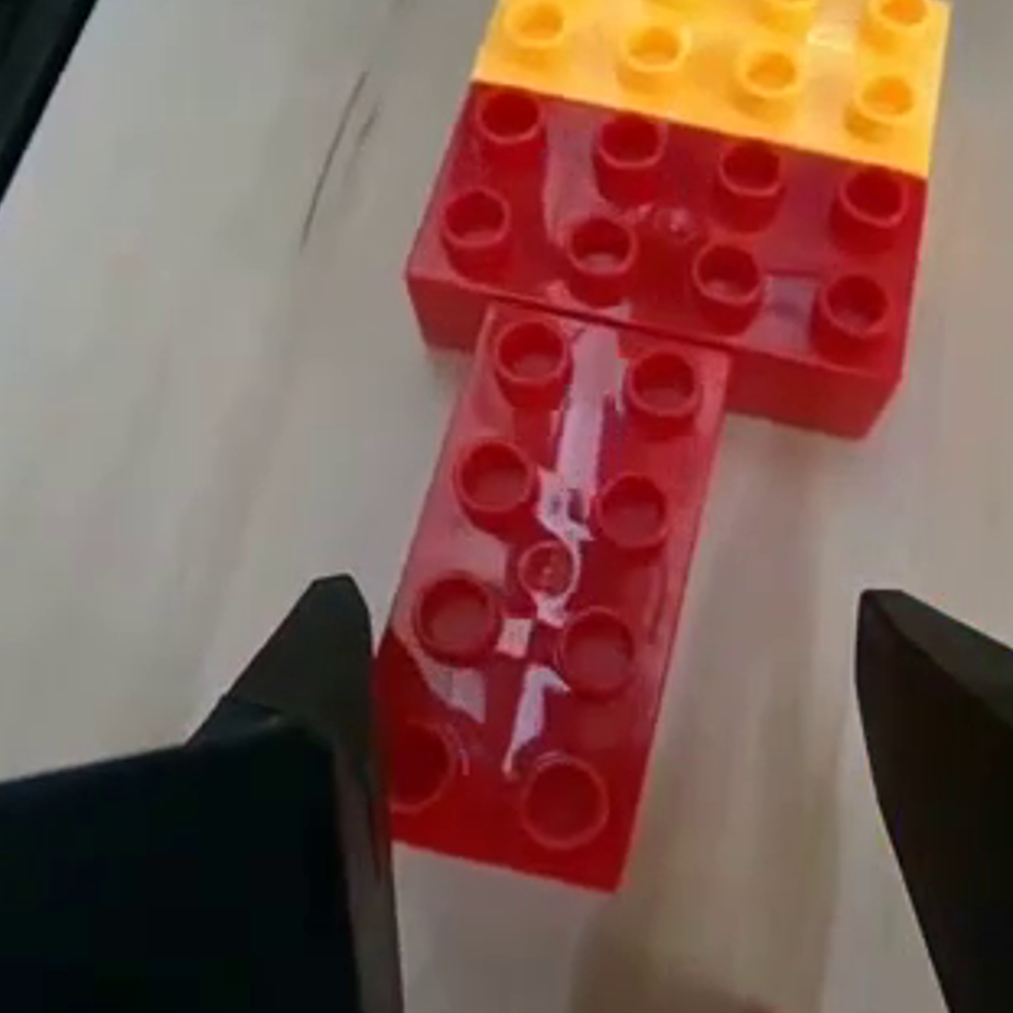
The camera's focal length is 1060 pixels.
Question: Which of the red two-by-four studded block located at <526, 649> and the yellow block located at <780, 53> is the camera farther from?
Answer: Between the red two-by-four studded block located at <526, 649> and the yellow block located at <780, 53>, the more distant from the lens is the yellow block.

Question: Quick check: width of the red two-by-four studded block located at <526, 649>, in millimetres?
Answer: Edge to edge, the red two-by-four studded block located at <526, 649> spans 28 millimetres.

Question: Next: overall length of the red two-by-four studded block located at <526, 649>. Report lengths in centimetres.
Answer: The estimated length of the red two-by-four studded block located at <526, 649> is 5.9 centimetres.

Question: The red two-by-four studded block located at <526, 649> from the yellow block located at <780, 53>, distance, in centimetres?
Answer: distance from the red two-by-four studded block located at <526, 649> to the yellow block located at <780, 53> is roughly 8.1 centimetres

